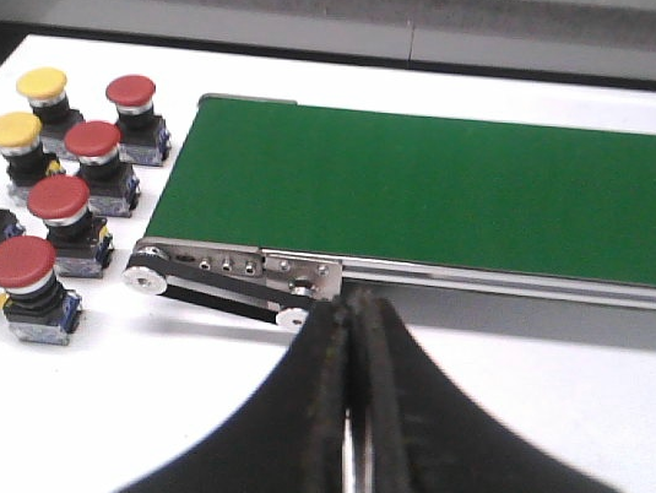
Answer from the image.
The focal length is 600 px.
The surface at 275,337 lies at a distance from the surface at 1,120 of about 0.256 meters.
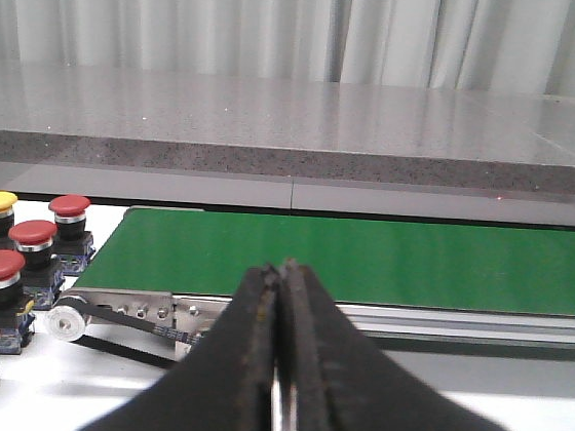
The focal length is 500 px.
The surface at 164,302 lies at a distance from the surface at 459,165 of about 0.434 meters.
